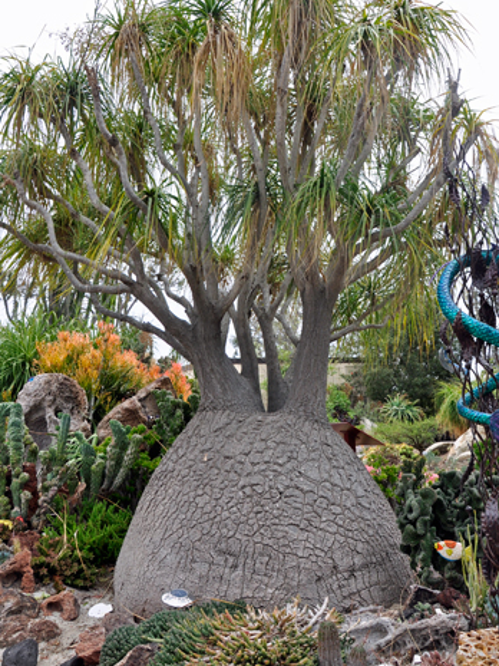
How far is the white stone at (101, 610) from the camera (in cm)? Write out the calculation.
Opposite edges: (89, 617), (110, 602)
Real span ≈ 15.4 cm
Apparent span = √((110 - 89)² + (617 - 602)²) = 26 px
Focal length ≈ 660 px
Distance = focal length × real span / apparent span = 660 × 15.4 / 26 = 390.9 cm
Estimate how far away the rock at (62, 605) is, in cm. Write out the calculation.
Opposite edges: (40, 605), (79, 605)
Real span ≈ 24.9 cm
Apparent span = 79 - 40 = 39 px
Distance = focal length × real span / apparent span = 660 × 24.9 / 39 = 421.4 cm
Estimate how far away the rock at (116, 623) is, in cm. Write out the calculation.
Opposite edges: (102, 625), (132, 615)
Real span ≈ 17.9 cm
Apparent span = √((132 - 102)² + (625 - 615)²) = 32 px
Distance = focal length × real span / apparent span = 660 × 17.9 / 32 = 369.2 cm
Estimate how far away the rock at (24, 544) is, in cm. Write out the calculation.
Opposite edges: (11, 539), (39, 539)
Real span ≈ 21.1 cm
Apparent span = 39 - 11 = 28 px
Distance = focal length × real span / apparent span = 660 × 21.1 / 28 = 497.4 cm
